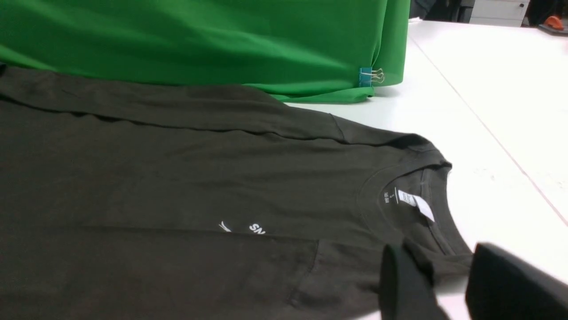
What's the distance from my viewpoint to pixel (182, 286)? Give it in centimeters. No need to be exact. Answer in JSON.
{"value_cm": 33}
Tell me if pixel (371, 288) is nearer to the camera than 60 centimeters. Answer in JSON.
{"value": true}
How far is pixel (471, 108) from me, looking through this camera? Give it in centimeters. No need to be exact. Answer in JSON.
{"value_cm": 71}
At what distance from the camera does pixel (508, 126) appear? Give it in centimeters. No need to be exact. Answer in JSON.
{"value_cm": 65}
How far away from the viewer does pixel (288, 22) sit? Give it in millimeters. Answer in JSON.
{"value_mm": 644}
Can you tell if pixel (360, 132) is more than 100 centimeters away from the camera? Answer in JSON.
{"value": false}
